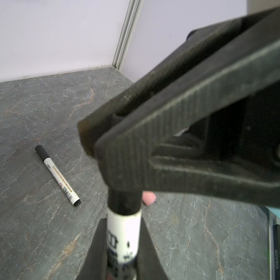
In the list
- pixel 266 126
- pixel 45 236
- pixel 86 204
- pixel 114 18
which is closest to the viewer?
pixel 266 126

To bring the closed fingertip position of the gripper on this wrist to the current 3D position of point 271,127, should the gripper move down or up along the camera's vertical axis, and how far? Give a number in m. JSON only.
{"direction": "up", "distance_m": 0.054}

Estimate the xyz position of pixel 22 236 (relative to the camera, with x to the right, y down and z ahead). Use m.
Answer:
(-0.169, 0.129, 0.204)

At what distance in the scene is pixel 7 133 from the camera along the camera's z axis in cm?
28.6

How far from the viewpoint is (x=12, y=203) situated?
8.69 inches

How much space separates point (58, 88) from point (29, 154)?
238mm

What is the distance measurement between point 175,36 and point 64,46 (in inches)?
15.85

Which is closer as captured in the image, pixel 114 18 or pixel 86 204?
pixel 86 204

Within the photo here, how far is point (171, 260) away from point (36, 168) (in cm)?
28.2

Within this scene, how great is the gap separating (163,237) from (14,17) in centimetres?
55.7

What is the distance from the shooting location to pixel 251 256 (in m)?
0.36

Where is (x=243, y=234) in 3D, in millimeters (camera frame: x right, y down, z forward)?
(225, 197, 390)

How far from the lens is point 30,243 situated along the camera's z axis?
0.20 metres

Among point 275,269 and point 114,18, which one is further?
point 114,18

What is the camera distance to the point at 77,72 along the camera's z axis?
1.775 feet

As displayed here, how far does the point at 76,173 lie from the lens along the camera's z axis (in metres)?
0.30

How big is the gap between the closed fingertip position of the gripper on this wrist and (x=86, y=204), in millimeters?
205

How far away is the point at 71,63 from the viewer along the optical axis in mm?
534

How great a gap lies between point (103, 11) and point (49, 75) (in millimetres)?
288

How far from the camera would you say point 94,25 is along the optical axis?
533 mm

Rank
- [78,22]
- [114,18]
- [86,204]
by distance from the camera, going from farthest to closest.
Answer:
1. [114,18]
2. [78,22]
3. [86,204]

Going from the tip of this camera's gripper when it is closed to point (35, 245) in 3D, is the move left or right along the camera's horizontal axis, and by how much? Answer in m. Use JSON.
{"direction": "left", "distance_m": 0.133}

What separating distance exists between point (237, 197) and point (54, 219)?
262mm

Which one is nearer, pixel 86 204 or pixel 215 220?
pixel 86 204

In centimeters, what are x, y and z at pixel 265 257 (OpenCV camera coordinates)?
(25.8, 23.1, 37.7)

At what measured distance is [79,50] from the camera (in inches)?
21.00

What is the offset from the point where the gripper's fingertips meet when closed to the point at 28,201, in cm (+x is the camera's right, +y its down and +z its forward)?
(-16.6, 4.4, 13.9)
